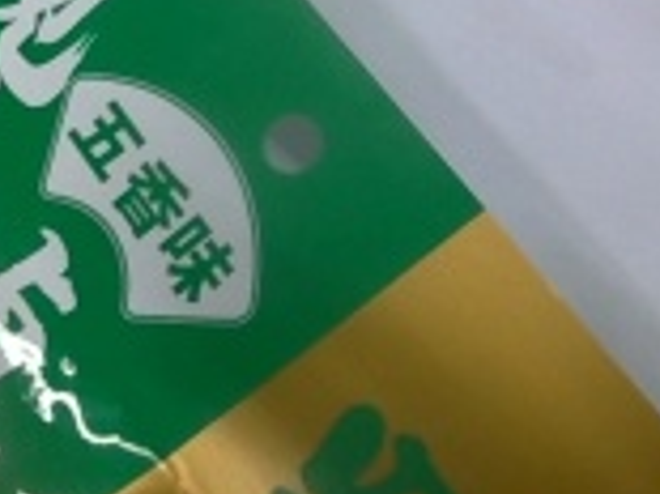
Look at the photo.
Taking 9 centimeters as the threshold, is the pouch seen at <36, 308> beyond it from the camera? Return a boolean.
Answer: True
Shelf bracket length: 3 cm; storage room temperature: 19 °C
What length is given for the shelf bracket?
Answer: 3 cm
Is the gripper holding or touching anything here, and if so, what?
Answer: No gripper or contact is visible.
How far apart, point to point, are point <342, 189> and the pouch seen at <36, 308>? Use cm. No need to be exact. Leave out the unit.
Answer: 4
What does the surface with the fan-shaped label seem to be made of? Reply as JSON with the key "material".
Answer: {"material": "plastic film"}
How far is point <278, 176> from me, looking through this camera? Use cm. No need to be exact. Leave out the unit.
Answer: 12
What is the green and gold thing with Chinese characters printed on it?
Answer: A printed package
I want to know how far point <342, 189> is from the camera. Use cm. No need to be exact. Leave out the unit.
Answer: 12
